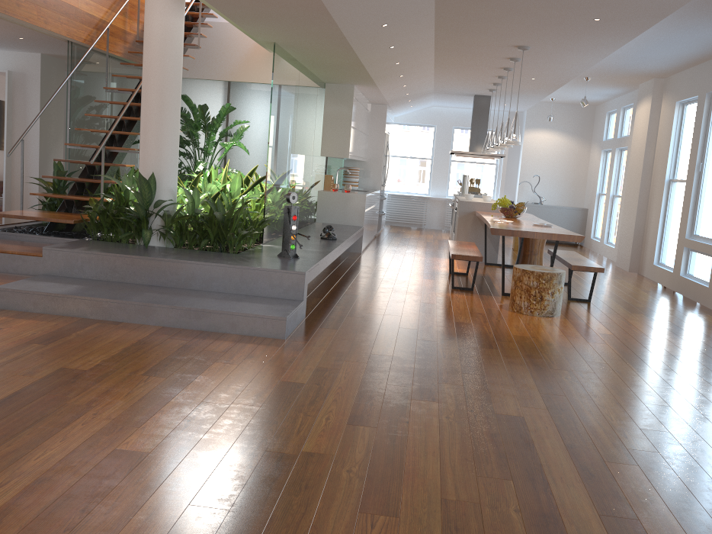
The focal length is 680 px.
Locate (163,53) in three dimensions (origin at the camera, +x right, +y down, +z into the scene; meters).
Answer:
(-1.61, -1.78, 5.62)

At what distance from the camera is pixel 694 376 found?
444 centimetres

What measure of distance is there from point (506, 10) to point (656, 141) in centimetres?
488

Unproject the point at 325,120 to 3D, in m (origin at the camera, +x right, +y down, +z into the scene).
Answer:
(-0.42, -1.99, 9.20)

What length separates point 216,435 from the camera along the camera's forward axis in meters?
2.91

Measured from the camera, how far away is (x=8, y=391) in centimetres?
322

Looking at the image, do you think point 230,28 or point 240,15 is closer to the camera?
point 240,15

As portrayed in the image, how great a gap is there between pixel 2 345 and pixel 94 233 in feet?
8.88

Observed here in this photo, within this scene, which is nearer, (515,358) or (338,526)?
(338,526)

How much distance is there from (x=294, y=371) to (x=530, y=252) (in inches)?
234

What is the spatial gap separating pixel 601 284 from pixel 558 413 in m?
5.15

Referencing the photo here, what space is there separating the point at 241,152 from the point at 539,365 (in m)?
6.76

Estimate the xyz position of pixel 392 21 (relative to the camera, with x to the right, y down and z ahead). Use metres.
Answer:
(0.30, -2.05, 5.63)

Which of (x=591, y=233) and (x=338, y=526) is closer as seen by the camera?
(x=338, y=526)

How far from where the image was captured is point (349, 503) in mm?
2420

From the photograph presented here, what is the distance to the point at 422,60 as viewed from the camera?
7.94 m

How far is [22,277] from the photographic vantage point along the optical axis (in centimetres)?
525

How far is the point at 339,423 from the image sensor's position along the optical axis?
3.16 meters

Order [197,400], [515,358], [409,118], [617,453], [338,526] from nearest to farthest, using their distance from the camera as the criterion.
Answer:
1. [338,526]
2. [617,453]
3. [197,400]
4. [515,358]
5. [409,118]

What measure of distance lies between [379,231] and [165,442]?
9.51 m

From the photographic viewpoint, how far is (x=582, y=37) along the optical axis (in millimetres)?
6220

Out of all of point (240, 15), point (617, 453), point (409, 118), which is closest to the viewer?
point (617, 453)

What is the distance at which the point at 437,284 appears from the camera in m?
7.29
